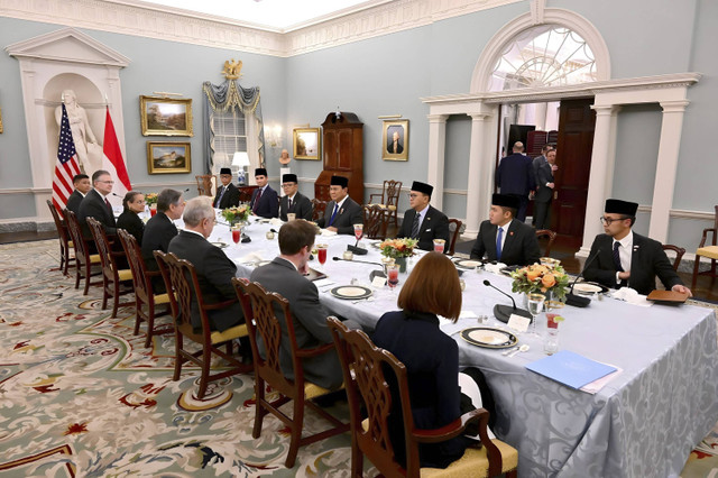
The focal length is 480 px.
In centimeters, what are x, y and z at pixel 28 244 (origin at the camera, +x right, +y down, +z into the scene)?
(-578, 9, 837)

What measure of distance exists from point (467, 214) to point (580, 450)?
24.4ft

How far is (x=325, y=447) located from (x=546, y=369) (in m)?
1.40

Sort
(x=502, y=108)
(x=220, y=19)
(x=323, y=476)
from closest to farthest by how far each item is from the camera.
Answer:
(x=323, y=476) < (x=502, y=108) < (x=220, y=19)

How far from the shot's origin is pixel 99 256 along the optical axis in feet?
18.4

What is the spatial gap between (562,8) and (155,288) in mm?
6935

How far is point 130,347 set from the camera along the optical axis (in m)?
4.16

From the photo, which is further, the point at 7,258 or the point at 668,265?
the point at 7,258

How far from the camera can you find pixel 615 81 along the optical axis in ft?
22.1

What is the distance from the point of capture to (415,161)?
994 centimetres

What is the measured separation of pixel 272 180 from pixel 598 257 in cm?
1003

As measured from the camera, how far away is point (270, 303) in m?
2.47

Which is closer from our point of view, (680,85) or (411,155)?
(680,85)

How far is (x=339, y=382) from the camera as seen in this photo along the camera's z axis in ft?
8.54

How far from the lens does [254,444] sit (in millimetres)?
2820

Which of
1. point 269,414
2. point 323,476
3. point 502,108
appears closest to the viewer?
point 323,476

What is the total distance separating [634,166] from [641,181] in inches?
9.3

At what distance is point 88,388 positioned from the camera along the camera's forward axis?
3451mm

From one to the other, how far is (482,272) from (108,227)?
14.4 ft

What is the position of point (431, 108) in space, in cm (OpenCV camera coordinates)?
(139, -251, 917)

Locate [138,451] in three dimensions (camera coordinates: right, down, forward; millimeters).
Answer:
(-1270, 1225, 2754)

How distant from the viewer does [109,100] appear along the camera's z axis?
10102 mm

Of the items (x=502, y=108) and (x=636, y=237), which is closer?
(x=636, y=237)
